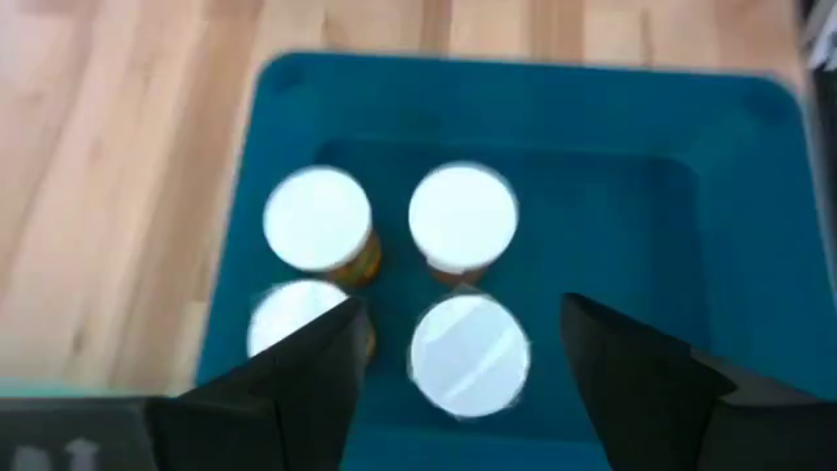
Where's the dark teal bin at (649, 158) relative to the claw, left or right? Right.
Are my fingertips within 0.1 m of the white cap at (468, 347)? Yes.
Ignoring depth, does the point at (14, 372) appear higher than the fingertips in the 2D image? No.
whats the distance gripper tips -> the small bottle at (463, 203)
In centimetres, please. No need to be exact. About 8 cm.
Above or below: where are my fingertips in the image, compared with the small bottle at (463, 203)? Below.
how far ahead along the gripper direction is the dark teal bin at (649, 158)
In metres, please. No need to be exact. About 0.16 m.
